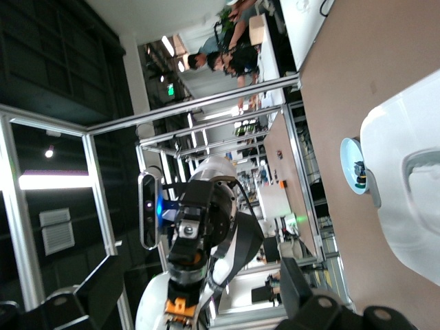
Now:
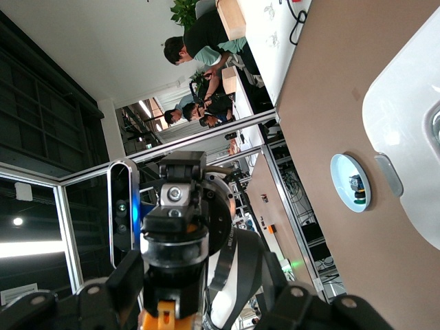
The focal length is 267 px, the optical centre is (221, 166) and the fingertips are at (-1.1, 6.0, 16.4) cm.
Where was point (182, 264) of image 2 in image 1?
[190, 282]
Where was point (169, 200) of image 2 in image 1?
[185, 233]
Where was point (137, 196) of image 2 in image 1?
[161, 197]
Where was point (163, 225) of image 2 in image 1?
[180, 259]
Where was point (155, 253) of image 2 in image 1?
[174, 272]
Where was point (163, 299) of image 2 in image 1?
[178, 297]
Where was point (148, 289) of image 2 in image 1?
[169, 290]
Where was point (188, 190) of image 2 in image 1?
[197, 227]
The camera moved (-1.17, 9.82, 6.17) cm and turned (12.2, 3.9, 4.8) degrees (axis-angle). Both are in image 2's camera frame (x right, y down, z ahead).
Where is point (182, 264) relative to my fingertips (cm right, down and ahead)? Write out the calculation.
In image 1: (190, 282)
Lens distortion: small
Without the rotation = (190, 282) rotated by (-12.2, -3.9, -4.8) degrees = (180, 363)
Shift in y = 363 - 264 = 99 px
Pixels from centre = 363 - 166 = 197 px
Depth = (focal length * move down - pixels from centre * move ahead) / shift = (267 * 9.82 - 197 * 6.17) / 99 = (2621.94 - 1215.49) / 99 = 1406.45 / 99 = 14.2 cm
Right of the camera = (x - centre x) * depth / focal length = (182 - 221) * 14.2 / 267 = -2.1 cm
Down from the camera = (y - centre y) * depth / focal length = (264 - 166) * 14.2 / 267 = 5.2 cm
From the fingertips = (right, down, depth) - fingertips = (-2.1, 5.2, 14.2) - (-1.1, 6.0, 16.4) = (-1.0, -0.8, -2.2) cm
Would closing now pinch that exact spot? maybe
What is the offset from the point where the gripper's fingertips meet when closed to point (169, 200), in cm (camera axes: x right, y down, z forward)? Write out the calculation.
In image 1: (185, 233)
Lens distortion: small
Without the rotation = (185, 233) rotated by (-12.2, -3.9, -4.8) degrees = (171, 303)
Shift in y = 303 - 200 = 103 px
Pixels from centre = 303 - 166 = 137 px
Depth = (focal length * move down - pixels from centre * move ahead) / shift = (267 * 9.82 - 137 * 6.17) / 103 = (2621.94 - 845.29) / 103 = 1776.65 / 103 = 17.2 cm
Right of the camera = (x - centre x) * depth / focal length = (169 - 221) * 17.2 / 267 = -3.3 cm
Down from the camera = (y - centre y) * depth / focal length = (200 - 166) * 17.2 / 267 = 2.2 cm
From the fingertips = (right, down, depth) - fingertips = (-3.3, 2.2, 17.2) - (-1.1, 6.0, 16.4) = (-2.2, -3.8, 0.8) cm
Would closing now pinch that exact spot? no
